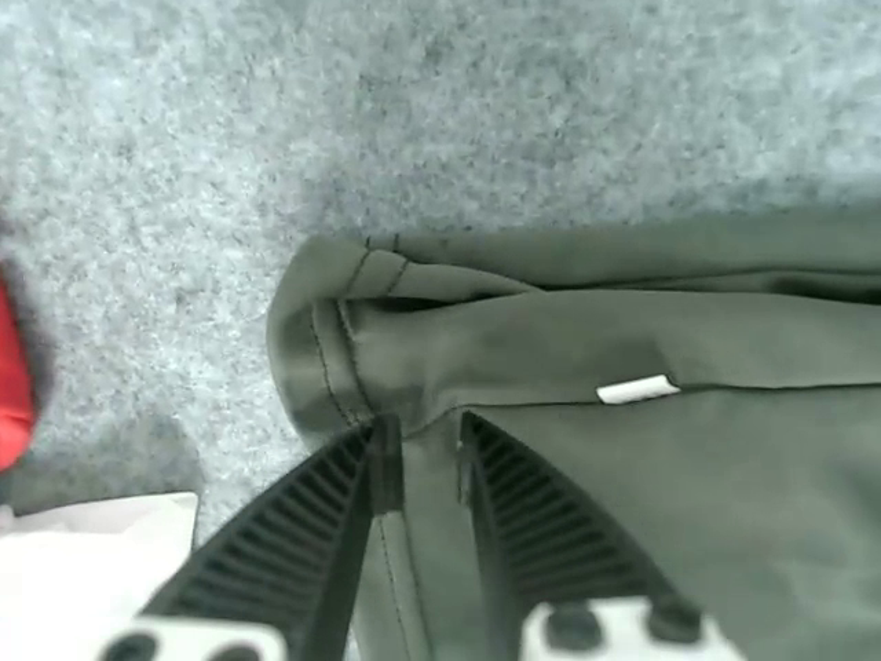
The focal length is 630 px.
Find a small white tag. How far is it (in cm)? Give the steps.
Position in the image: (636, 391)
Endpoints: (599, 398), (669, 383)
Apparent span = sqrt((669 - 599)**2 + (398 - 383)**2) = 72 px
True span ~ 1.6 cm
Distance from the camera = focal length * true span / apparent span = 630 * 1.6 / 72 = 14.0 cm
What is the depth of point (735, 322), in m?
0.14
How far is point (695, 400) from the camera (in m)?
0.14
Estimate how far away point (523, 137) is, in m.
0.15
